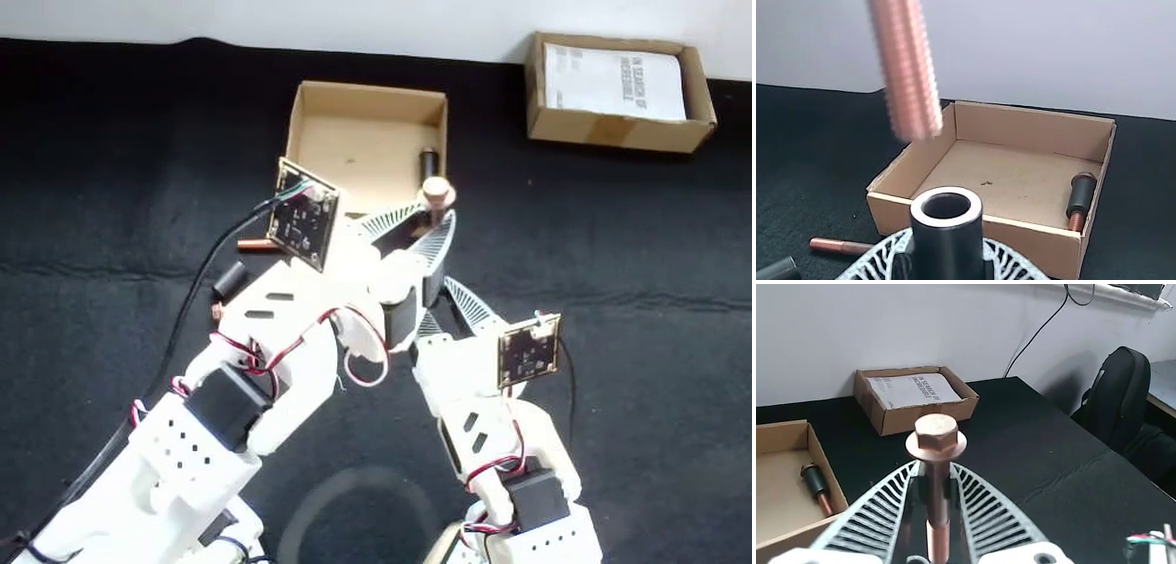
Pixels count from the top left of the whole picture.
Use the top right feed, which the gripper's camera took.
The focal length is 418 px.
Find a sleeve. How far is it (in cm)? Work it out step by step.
Location: (946, 237)
Endpoints: (912, 259), (983, 256)
Apparent span = √((983 - 912)² + (259 - 256)²) = 71 px
Physical span ≈ 2.0 cm
Depth = focal length · physical span / apparent span = 418 · 2.0 / 71 = 11.8 cm
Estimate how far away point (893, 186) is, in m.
0.338
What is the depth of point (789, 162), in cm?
43.3
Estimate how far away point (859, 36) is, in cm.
53.2
